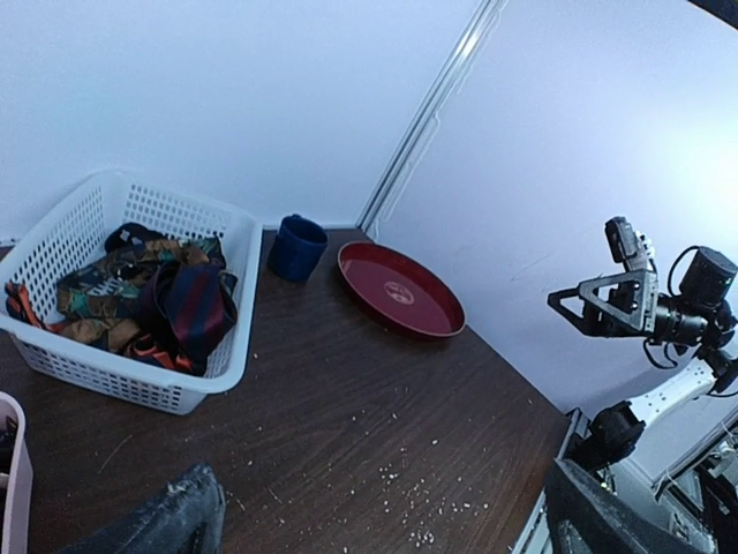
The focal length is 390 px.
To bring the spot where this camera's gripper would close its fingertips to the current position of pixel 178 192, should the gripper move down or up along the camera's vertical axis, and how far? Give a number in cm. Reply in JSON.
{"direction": "up", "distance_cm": 19.5}

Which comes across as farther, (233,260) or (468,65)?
(468,65)

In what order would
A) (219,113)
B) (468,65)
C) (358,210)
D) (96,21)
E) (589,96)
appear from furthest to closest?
(358,210)
(468,65)
(589,96)
(219,113)
(96,21)

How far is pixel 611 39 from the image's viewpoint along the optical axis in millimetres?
627

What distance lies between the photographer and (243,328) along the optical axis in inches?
14.36

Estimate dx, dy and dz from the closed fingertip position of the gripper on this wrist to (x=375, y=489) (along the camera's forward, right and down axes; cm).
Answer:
(31.1, -0.6, 17.9)

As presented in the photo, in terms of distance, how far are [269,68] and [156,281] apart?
1.369ft

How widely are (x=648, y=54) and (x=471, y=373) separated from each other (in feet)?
2.55

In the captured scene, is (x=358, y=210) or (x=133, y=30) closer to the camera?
(x=133, y=30)

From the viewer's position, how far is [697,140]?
56.4 centimetres

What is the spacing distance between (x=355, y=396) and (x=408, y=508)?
17.1 centimetres

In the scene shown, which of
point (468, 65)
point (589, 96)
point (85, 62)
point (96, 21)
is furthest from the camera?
point (468, 65)

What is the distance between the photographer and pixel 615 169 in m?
0.68

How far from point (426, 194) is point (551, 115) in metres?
0.37

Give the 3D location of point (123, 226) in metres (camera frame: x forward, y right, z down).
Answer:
(0.469, -0.367, -0.088)

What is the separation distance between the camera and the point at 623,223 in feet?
1.30

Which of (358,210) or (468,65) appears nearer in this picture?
(468,65)

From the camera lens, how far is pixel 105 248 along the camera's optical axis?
1.474 feet

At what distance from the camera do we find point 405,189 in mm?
1006

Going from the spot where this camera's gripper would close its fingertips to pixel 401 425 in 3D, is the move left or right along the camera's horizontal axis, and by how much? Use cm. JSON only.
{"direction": "right", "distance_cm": 2.9}

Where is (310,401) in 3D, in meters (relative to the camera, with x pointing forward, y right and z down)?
(0.472, -0.088, 0.143)

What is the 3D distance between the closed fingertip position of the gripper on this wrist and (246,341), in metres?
0.29

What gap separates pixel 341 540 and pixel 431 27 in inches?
37.44

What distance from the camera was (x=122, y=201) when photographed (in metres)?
0.48

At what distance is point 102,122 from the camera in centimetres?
41.5

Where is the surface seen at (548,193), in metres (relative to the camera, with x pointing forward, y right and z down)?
(0.773, 0.365, -0.206)

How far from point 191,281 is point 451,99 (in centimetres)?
79.4
